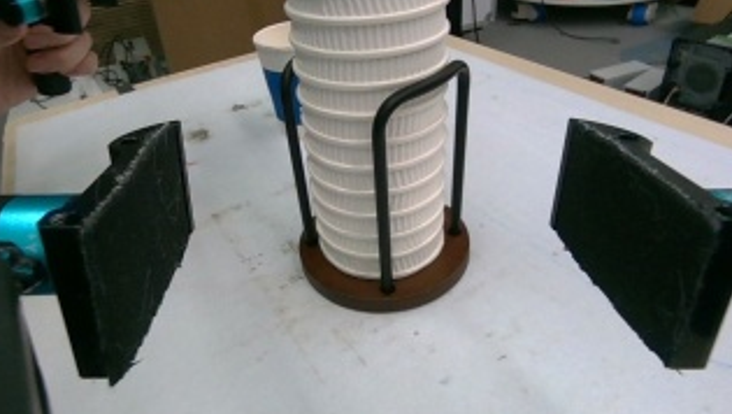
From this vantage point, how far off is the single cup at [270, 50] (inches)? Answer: 17.8
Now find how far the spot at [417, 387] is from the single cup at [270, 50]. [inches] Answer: 12.8
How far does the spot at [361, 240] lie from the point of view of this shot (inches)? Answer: 11.0
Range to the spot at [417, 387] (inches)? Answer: 9.8
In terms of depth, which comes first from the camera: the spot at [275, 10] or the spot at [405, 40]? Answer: spot at [405, 40]
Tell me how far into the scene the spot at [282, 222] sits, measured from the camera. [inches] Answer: 14.4
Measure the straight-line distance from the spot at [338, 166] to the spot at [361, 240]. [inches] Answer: 1.9
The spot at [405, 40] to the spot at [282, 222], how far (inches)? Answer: 7.3
